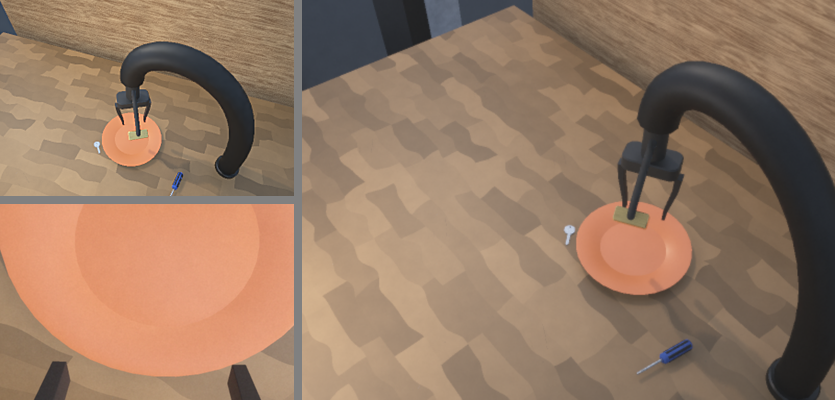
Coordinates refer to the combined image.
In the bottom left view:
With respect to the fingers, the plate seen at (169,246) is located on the right.
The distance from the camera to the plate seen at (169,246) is 9 inches.
